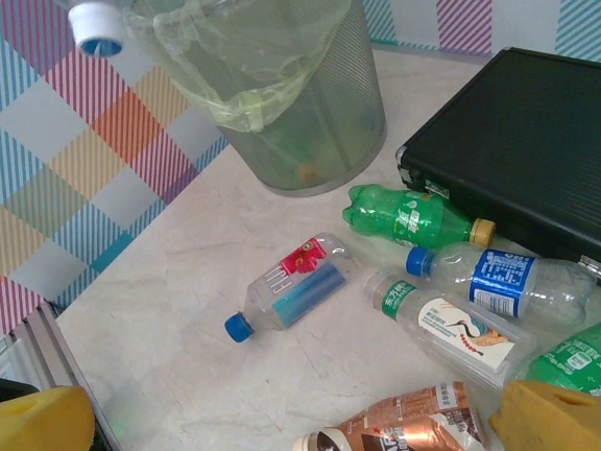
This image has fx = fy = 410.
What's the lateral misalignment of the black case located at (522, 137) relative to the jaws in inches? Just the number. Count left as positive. -9.3
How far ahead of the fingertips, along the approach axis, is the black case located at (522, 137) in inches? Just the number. 14.1
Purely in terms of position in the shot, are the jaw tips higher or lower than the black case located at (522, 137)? lower
